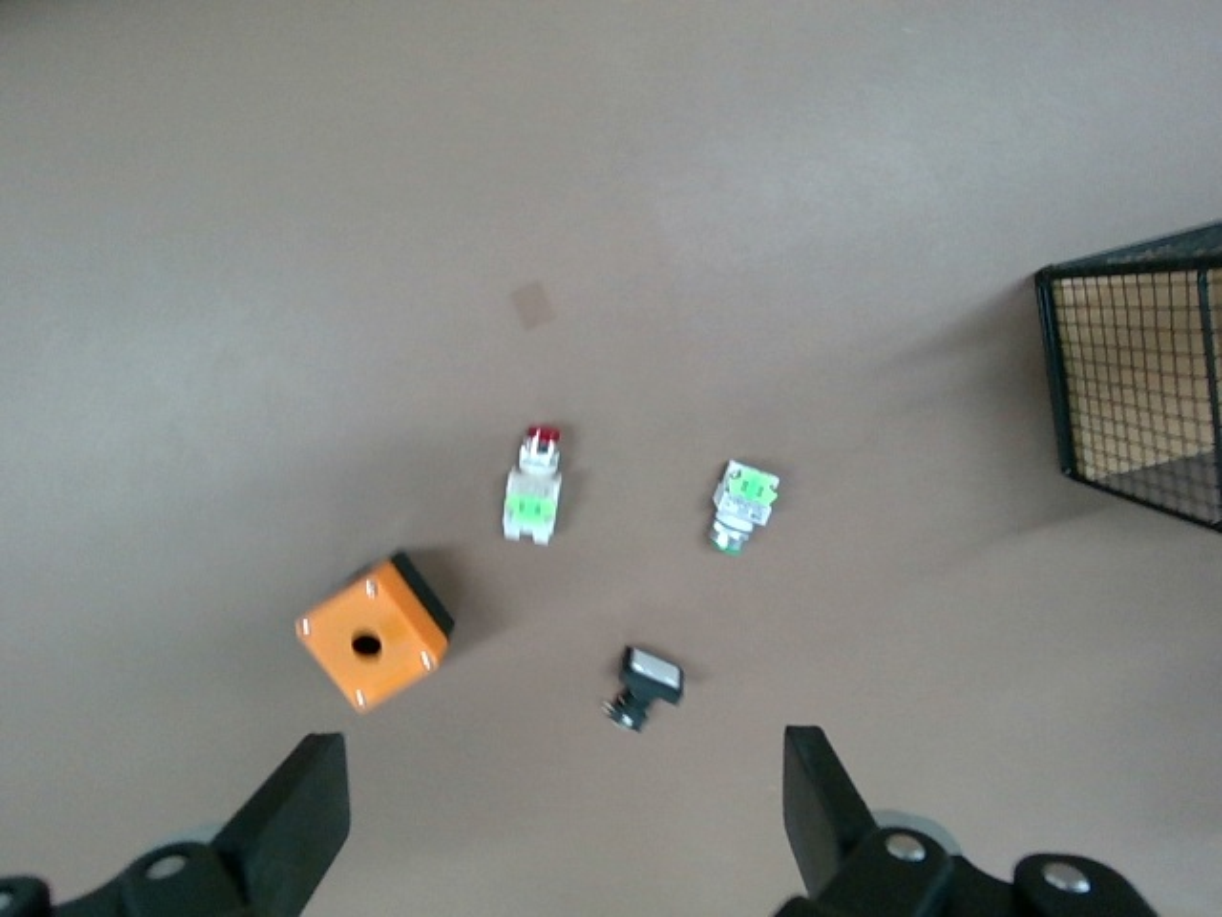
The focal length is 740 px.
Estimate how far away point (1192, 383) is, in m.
0.491
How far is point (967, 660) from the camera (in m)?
0.588
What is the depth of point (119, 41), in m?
0.485
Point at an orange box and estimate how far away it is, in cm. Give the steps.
Location: (379, 635)
Edges: (327, 672), (435, 596)
Apparent span = √((435 - 327)² + (672 - 596)²) = 132 px
Actual span ≈ 9.1 cm
Depth = focal length × actual span / apparent span = 740 × 9.1 / 132 = 51.0 cm
